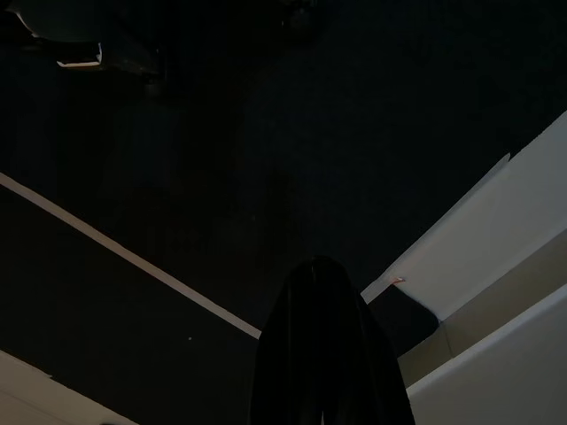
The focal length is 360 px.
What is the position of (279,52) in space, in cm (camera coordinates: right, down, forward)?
(-0.7, -27.0, 62.1)

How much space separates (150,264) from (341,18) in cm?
68.2

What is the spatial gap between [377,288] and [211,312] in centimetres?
42.7

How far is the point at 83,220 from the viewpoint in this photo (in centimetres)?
85.0

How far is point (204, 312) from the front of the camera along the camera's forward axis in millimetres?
933

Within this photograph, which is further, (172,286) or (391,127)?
(172,286)

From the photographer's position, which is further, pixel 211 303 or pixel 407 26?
pixel 211 303

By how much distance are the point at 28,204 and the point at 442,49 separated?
0.94 metres

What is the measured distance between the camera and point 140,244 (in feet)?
2.82

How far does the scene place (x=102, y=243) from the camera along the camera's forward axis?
0.87 meters

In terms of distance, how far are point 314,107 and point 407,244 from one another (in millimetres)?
348

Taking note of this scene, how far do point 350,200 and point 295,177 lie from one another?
12.1cm

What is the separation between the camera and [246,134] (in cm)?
69.3

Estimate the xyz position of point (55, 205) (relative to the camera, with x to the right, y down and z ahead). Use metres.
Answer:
(-0.528, -0.006, 0.826)

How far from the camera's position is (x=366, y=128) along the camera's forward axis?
66.1cm

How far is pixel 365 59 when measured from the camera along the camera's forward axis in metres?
0.61

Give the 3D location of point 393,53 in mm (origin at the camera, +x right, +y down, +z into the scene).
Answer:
(184, -260, 600)

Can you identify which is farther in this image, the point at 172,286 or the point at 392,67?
the point at 172,286

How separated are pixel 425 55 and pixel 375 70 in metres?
0.08

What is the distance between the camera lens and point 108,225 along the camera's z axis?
2.775 feet

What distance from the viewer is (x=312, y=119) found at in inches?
26.21
